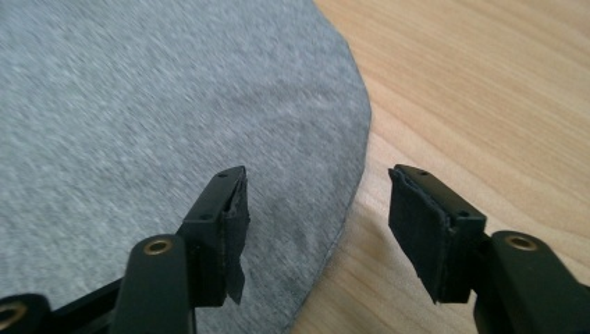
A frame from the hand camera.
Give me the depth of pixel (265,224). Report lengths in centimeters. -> 9.7 centimeters
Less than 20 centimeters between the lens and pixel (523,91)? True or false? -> true
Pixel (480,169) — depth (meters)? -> 0.125 meters
